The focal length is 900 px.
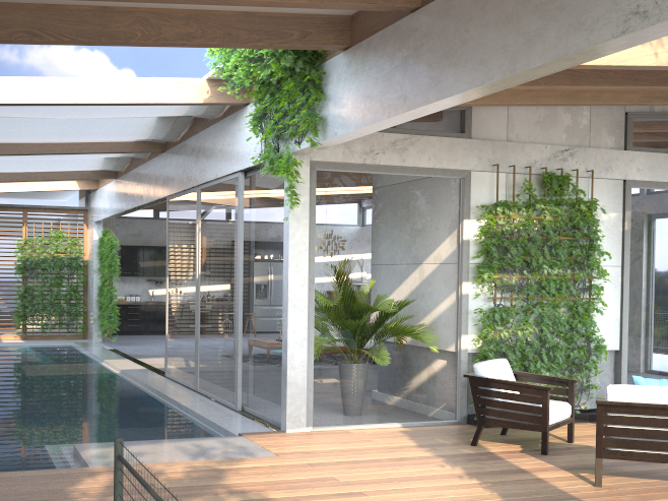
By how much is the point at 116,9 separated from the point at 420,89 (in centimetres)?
238

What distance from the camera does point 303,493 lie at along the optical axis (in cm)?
623

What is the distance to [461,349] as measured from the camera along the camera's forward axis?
949 cm

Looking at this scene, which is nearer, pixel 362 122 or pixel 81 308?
pixel 362 122

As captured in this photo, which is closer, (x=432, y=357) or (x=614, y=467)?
(x=614, y=467)

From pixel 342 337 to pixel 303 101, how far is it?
2448mm

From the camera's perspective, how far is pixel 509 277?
9589 mm

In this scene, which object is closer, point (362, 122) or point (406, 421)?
point (362, 122)

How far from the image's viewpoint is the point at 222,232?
10.8 metres

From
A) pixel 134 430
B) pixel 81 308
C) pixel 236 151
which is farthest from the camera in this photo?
pixel 81 308

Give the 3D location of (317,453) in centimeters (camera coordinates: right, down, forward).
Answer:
(-14, 174, 766)

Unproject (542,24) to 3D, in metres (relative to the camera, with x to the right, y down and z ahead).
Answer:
(1.15, -1.24, 5.15)

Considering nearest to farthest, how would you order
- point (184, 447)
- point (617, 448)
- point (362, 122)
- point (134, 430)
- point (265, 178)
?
point (617, 448) → point (362, 122) → point (184, 447) → point (134, 430) → point (265, 178)

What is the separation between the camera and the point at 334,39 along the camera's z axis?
7499 millimetres

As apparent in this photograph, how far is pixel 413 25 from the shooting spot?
6.53 m

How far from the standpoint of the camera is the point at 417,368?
30.6ft

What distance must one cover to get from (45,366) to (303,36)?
32.4 feet

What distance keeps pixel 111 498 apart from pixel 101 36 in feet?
11.1

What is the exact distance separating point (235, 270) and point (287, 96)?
2.65m

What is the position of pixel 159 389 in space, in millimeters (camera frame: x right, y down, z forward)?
(-2348, 1875, 11948)

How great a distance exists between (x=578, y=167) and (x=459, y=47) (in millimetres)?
4563

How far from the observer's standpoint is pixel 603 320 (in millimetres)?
10245

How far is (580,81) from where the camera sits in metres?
8.43
